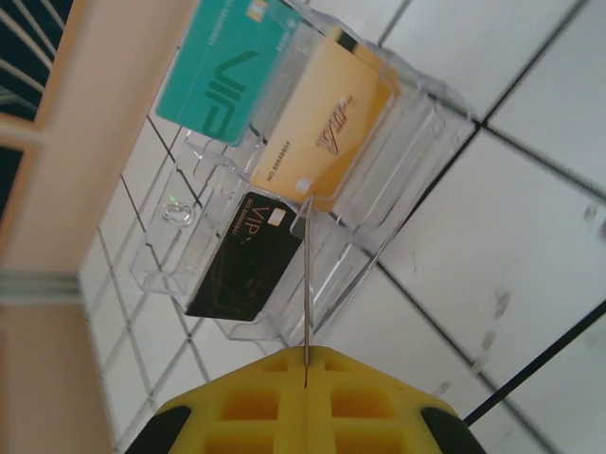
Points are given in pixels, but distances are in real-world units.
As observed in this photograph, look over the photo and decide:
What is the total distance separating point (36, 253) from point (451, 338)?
24.99 inches

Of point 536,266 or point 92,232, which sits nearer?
point 536,266

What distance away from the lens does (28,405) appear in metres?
0.47

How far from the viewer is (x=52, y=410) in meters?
0.48

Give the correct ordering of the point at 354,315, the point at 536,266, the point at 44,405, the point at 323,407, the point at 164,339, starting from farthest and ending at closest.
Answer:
the point at 44,405 > the point at 164,339 > the point at 354,315 > the point at 536,266 > the point at 323,407

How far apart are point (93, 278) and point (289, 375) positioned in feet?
1.93

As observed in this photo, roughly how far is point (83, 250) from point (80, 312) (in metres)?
0.10

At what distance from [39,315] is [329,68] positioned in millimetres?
613

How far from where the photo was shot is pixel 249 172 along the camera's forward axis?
8.51 inches

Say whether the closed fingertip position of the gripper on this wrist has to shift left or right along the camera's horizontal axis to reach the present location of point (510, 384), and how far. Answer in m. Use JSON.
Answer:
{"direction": "right", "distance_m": 0.100}

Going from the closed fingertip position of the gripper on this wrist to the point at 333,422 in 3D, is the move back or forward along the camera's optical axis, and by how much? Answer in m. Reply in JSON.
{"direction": "back", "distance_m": 0.034}

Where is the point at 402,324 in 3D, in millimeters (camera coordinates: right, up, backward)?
(60, -57, -222)

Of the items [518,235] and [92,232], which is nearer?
[518,235]

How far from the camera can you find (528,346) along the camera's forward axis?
0.18 meters

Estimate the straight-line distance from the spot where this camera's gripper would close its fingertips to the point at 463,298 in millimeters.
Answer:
137

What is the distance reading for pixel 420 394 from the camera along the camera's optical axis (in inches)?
2.68

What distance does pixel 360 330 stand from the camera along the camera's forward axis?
0.24 metres

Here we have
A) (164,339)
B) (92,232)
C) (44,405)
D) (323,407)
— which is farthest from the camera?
(92,232)

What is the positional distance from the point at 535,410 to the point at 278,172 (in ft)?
0.57

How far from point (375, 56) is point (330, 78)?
0.03 m

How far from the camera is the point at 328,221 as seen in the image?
0.26 metres

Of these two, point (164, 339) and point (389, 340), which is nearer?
point (389, 340)

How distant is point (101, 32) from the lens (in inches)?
17.60

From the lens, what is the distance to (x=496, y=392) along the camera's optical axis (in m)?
0.18

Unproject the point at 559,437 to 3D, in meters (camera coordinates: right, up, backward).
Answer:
(0.114, -0.092, -0.165)

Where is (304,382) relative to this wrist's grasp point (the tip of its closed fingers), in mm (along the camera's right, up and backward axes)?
(-1, 4, 21)

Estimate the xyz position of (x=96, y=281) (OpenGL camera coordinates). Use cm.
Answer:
(-31.0, -7.9, -56.2)
